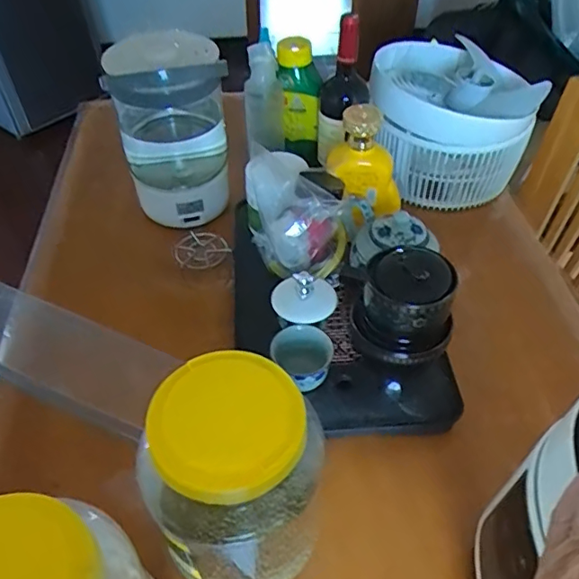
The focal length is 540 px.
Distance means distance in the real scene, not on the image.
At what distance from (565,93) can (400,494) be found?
2.791 feet

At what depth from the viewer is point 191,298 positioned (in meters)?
1.049

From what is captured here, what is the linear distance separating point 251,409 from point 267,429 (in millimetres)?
20

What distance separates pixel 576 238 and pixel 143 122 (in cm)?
85.7

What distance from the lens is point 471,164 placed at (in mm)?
843

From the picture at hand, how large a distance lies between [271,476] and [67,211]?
0.701 meters

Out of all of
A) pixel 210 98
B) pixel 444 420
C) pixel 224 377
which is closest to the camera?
pixel 224 377

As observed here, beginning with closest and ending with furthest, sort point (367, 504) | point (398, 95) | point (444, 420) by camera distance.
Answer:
point (367, 504) → point (444, 420) → point (398, 95)

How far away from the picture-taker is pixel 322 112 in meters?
0.844

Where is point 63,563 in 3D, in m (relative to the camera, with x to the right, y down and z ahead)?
(-0.144, 0.175, 0.345)

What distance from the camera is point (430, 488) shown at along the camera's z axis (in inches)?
22.29

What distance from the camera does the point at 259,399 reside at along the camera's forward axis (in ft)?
1.354

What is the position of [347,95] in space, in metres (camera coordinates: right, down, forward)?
(0.089, -0.297, 0.828)

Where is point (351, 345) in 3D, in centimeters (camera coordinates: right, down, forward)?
(8.0, 7.2, 69.1)

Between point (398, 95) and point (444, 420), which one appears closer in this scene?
point (444, 420)

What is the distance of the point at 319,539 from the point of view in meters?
0.524

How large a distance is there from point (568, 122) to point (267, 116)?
0.604 meters

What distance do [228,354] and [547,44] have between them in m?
1.487

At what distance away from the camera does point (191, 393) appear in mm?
417

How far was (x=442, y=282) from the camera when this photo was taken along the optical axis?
52.7 cm

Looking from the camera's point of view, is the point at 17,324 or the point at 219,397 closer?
the point at 219,397

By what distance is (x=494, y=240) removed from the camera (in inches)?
37.14

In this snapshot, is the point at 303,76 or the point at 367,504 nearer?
the point at 367,504
